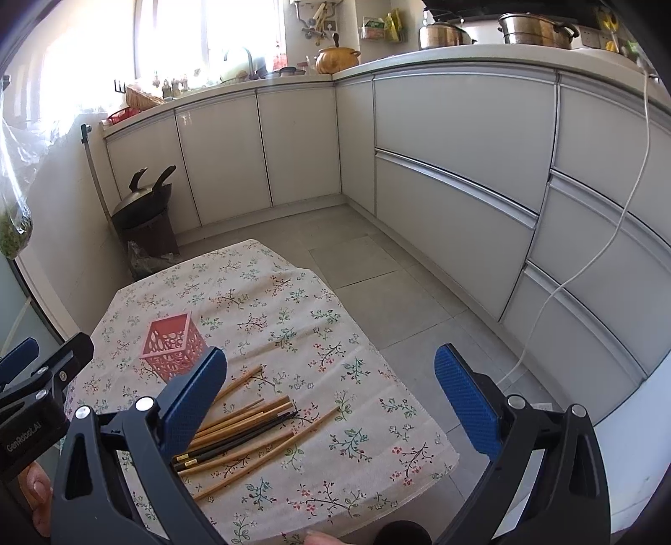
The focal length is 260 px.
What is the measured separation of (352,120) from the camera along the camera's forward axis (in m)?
1.046

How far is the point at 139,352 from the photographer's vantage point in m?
0.382

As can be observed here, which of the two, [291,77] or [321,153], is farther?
[321,153]

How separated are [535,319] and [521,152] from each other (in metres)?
0.388

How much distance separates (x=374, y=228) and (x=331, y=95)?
0.744m

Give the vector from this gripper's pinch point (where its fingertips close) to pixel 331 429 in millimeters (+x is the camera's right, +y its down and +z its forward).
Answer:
(-1, 155, 156)

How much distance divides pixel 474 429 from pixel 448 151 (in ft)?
2.401

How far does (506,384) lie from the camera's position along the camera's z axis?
536 millimetres

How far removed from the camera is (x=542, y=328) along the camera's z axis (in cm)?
45.4

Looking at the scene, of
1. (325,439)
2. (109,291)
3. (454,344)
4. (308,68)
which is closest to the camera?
(325,439)

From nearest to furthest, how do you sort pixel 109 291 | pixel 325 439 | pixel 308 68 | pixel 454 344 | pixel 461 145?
1. pixel 325 439
2. pixel 461 145
3. pixel 454 344
4. pixel 109 291
5. pixel 308 68

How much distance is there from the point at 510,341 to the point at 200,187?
4.736ft

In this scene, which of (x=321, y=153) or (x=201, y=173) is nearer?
(x=201, y=173)

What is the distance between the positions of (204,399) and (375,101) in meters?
1.071

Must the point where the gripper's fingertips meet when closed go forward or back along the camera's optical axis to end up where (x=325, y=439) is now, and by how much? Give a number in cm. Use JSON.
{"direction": "forward", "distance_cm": 14.4}

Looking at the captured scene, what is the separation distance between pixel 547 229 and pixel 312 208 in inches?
48.54

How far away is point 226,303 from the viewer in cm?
48.2

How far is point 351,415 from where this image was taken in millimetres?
299

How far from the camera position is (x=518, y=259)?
49.8 cm

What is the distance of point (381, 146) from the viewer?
0.914 meters

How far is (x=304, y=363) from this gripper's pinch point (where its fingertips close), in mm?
262

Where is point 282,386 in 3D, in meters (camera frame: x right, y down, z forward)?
(-0.070, 0.156, 0.342)

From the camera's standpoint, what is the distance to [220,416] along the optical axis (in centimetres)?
30.0

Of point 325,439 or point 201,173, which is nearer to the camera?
point 325,439

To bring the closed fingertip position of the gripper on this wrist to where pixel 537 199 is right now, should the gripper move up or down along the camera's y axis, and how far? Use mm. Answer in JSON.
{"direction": "up", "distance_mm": 202}

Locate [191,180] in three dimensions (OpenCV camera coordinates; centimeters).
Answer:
(-69.5, -48.1, 109.1)

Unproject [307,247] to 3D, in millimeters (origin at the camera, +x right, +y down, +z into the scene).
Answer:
(-107, -134, 1161)
